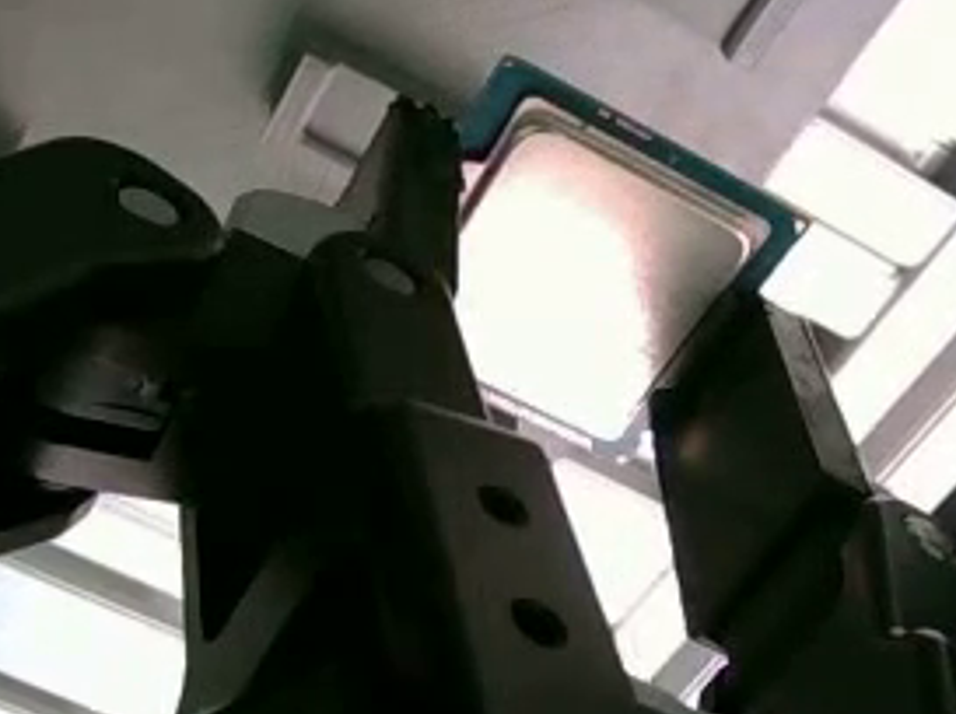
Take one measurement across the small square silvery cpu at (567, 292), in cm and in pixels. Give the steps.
Real size ≈ 3.3 cm
Edge pixels: (509, 398), (654, 138)
Size in pixels = √((654 − 509)² + (398 − 138)²) = 298 px
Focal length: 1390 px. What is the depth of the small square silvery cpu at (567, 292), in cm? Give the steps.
Distance = focal length × real size / size in pixels = 1390 × 3.3 / 298 = 15.4 cm
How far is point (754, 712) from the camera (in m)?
0.120
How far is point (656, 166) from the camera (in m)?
0.148
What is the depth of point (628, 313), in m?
0.154
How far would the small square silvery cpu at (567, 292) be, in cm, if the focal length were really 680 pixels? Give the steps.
Distance = focal length × real size / size in pixels = 680 × 3.3 / 298 = 7.5 cm
